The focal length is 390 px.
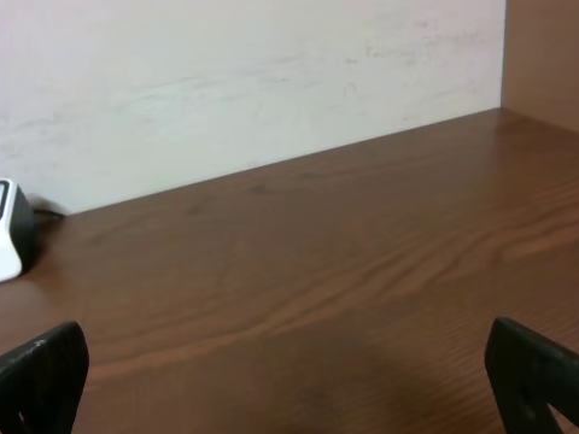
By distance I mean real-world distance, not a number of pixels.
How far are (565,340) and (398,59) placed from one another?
44.0 cm

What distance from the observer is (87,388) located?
0.950 ft

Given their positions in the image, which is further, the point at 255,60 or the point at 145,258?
the point at 255,60

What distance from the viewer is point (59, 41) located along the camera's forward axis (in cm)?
46.0

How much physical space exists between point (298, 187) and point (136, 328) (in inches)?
10.63

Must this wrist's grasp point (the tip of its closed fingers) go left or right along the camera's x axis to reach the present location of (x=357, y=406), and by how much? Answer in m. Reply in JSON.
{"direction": "right", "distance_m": 0.045}

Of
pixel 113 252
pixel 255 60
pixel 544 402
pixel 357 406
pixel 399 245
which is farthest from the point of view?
pixel 255 60

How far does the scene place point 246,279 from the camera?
37.2 cm

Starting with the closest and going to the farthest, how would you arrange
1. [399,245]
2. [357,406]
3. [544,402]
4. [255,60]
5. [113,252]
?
[544,402], [357,406], [399,245], [113,252], [255,60]

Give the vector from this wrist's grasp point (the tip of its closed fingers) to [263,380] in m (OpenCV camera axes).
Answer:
(-0.016, 0.079, 0.177)

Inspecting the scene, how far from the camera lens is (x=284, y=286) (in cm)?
35.5

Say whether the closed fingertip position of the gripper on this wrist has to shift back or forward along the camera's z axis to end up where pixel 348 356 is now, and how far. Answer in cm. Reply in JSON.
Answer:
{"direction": "forward", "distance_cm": 18.5}

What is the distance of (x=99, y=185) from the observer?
546mm

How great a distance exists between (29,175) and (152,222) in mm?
187

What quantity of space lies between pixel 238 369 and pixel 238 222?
0.213 m

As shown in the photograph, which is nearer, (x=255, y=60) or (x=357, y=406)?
(x=357, y=406)

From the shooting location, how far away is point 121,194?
560mm

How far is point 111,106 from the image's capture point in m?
0.505

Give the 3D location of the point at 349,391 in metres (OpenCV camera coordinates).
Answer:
(0.039, 0.113, 0.255)

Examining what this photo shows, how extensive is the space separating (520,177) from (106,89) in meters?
0.517

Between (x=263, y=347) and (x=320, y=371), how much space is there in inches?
1.95

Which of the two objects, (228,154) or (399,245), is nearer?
(399,245)

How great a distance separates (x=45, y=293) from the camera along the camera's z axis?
40.2 cm

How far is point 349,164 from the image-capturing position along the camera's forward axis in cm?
55.9

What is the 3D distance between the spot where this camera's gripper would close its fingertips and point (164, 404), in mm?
214

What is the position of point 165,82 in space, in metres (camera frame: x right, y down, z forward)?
(-0.162, -0.176, 0.507)

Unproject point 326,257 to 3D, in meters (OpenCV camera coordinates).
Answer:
(0.036, 0.039, 0.383)
